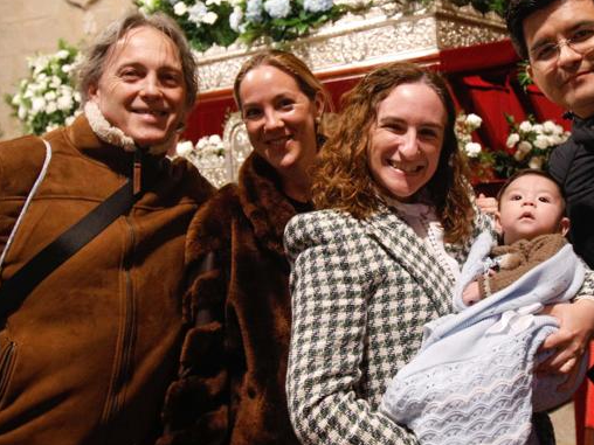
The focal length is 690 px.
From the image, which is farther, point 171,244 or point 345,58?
point 345,58

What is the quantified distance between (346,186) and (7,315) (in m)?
0.78

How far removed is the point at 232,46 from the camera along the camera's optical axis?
3.82 meters

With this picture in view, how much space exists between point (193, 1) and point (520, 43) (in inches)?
108

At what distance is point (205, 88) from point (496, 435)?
3068mm

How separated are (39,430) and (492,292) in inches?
39.7

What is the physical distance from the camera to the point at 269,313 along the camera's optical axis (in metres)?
1.60

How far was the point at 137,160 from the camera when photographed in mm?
1710

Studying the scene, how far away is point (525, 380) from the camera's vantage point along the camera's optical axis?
1.18m

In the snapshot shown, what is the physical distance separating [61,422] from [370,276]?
2.47ft

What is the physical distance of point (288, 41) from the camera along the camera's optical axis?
11.1ft

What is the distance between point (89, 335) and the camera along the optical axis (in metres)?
1.59

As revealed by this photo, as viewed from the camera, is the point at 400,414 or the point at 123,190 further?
the point at 123,190

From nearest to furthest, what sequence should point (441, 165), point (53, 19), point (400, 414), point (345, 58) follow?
point (400, 414) → point (441, 165) → point (345, 58) → point (53, 19)

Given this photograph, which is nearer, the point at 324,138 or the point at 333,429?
the point at 333,429

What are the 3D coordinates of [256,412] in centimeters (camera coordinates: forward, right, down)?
(156, -8, 42)

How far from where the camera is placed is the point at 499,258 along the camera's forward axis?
1470mm

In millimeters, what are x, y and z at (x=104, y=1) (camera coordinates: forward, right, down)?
(8743, -2309, -2710)

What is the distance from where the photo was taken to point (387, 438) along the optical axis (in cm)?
121

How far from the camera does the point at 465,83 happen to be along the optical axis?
3.14 metres

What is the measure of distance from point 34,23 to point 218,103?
6.19 m

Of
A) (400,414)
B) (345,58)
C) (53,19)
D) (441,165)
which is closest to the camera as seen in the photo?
(400,414)

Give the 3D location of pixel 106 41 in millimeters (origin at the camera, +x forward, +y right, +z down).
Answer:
(1771, -462, -450)
